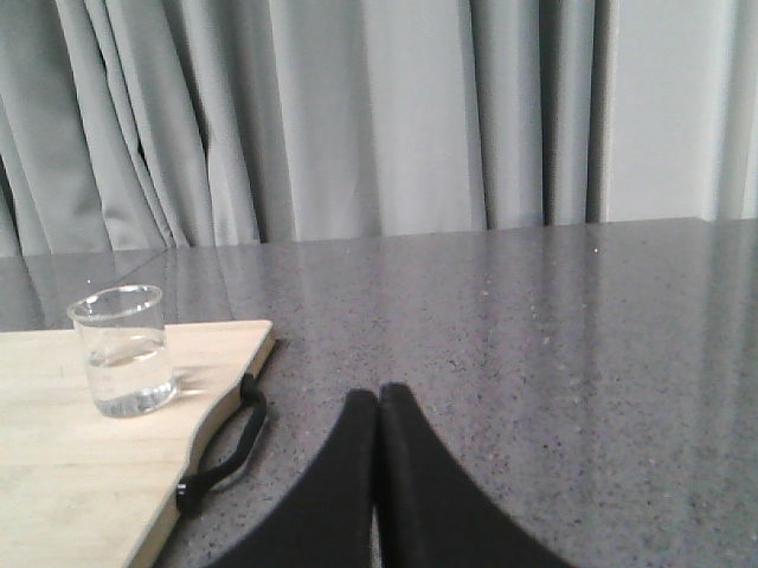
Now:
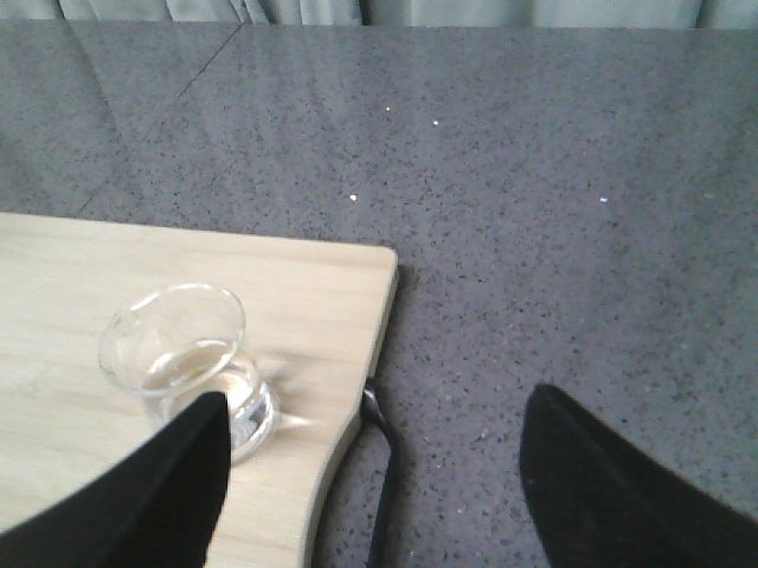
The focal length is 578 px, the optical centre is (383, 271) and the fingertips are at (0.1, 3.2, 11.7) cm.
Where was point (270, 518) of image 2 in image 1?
[169, 430]
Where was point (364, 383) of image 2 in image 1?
[243, 373]
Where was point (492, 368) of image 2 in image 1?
[336, 373]
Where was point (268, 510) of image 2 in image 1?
[168, 427]
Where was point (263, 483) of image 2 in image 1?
[165, 417]
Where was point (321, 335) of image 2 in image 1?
[214, 358]
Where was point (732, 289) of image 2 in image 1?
[494, 326]
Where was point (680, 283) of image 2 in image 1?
[461, 327]
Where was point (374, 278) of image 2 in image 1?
[254, 332]
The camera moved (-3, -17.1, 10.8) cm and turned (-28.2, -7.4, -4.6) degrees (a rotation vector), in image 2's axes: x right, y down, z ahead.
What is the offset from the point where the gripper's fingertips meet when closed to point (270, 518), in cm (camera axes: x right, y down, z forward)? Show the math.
In image 1: (169, 430)
Lens distortion: small
With the camera's turn undone = (169, 430) rotated by (28.2, 7.4, 4.6) degrees = (252, 125)
Disparity in y = 125 - 518 = -393 px
Pixels from centre = 125 - 271 = -146 px
Depth = (focal length · move down - pixels from centre · move ahead) / disparity = (578 · (-17.1) - (-146) · 10.8) / (-393) = (-9883.8 - (-1576.8)) / (-393) = -8307 / (-393) = 21.1 cm
Right of the camera = (x - centre x) · depth / focal length = (270 - 383) · 21.1 / 578 = -4.1 cm
Down from the camera = (y - centre y) · depth / focal length = (518 - 271) · 21.1 / 578 = 9.0 cm
Offset = (right, down, depth) - fingertips = (-4.1, 9.0, 21.1) - (0.1, 3.2, 11.7) = (-4.2, 5.8, 9.4) cm
If I closed now, would that point be between the fingertips? no
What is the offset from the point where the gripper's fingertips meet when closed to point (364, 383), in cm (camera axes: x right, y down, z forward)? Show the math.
In image 1: (243, 373)
Lens distortion: small
With the camera's turn undone = (243, 373) rotated by (28.2, 7.4, 4.6) degrees = (321, 73)
Disparity in y = 73 - 383 = -310 px
Pixels from centre = 73 - 271 = -198 px
Depth = (focal length · move down - pixels from centre · move ahead) / disparity = (578 · (-17.1) - (-198) · 10.8) / (-310) = (-9883.8 - (-2138.4)) / (-310) = -7745.4 / (-310) = 25.0 cm
Right of the camera = (x - centre x) · depth / focal length = (364 - 383) · 25.0 / 578 = -0.8 cm
Down from the camera = (y - centre y) · depth / focal length = (383 - 271) · 25.0 / 578 = 4.8 cm
Offset = (right, down, depth) - fingertips = (-0.8, 4.8, 25.0) - (0.1, 3.2, 11.7) = (-0.9, 1.6, 13.3) cm
If I closed now, would that point be between the fingertips? no
